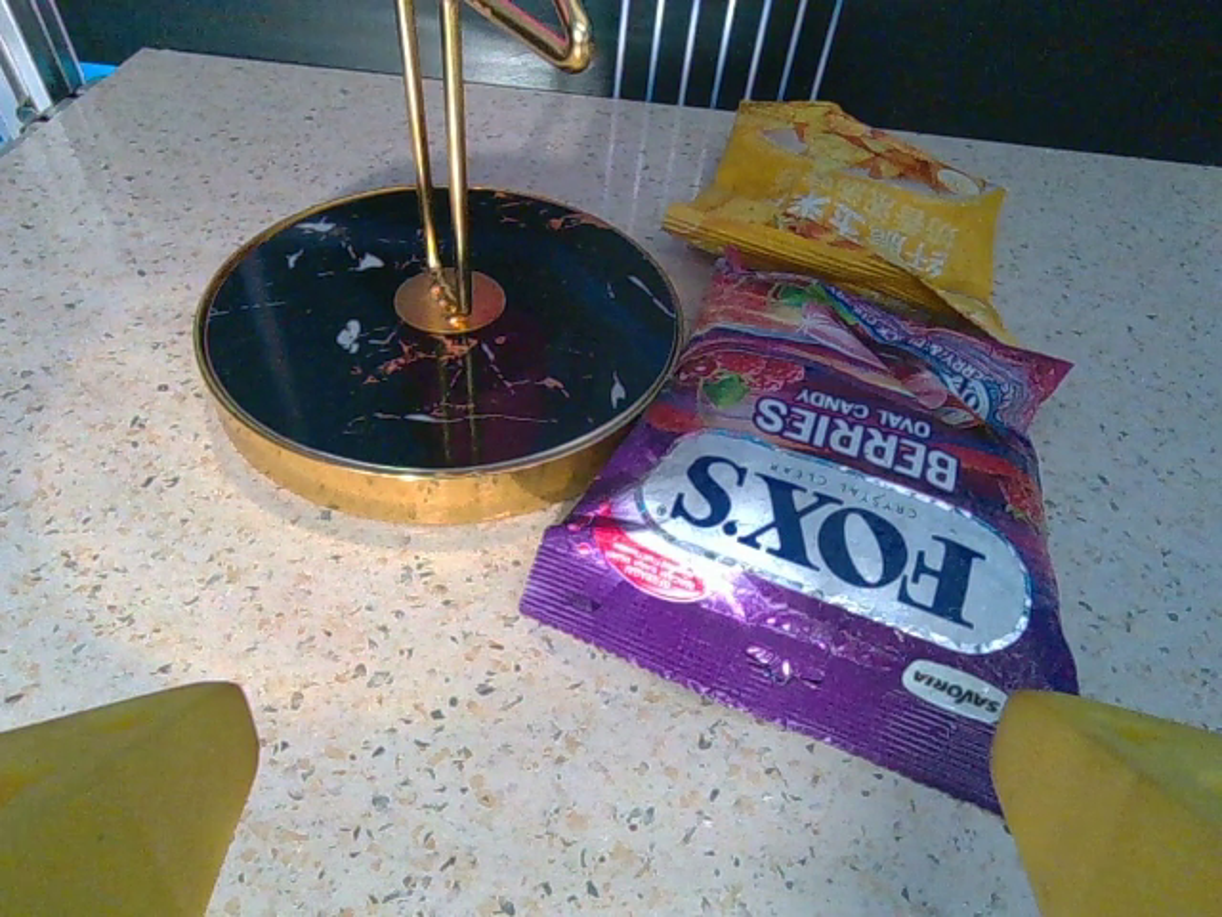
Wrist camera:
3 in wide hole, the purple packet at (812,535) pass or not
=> nope
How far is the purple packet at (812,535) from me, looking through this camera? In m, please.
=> 0.180 m
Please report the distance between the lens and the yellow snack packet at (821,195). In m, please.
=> 0.310 m
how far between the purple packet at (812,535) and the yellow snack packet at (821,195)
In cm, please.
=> 18.7 cm
